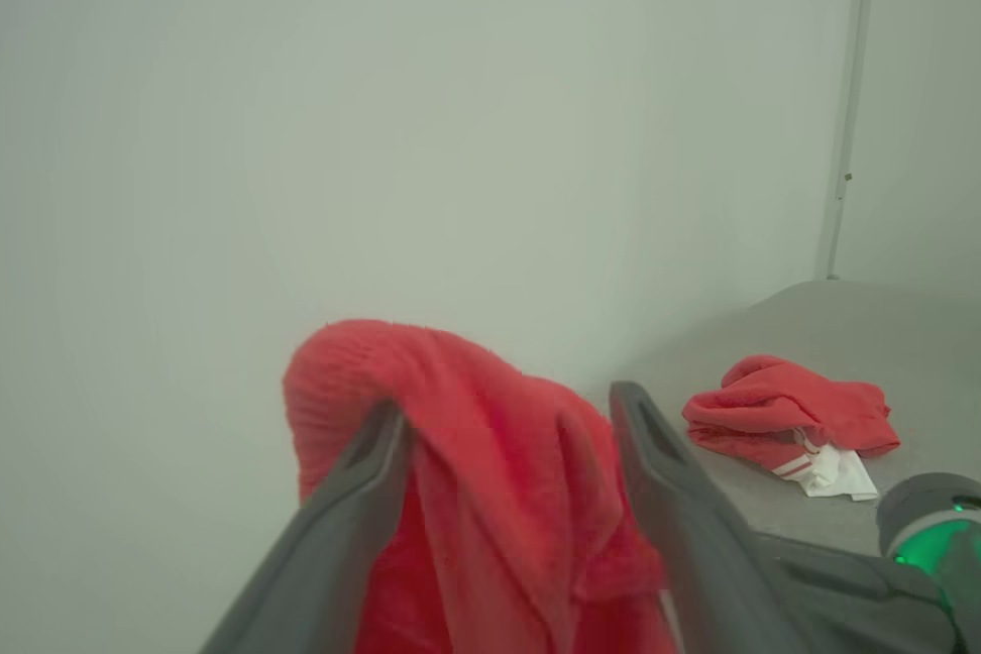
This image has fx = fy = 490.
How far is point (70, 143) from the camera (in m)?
0.365
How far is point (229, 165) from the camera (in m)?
0.447
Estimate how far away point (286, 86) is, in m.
0.461
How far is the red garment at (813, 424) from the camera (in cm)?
47.5
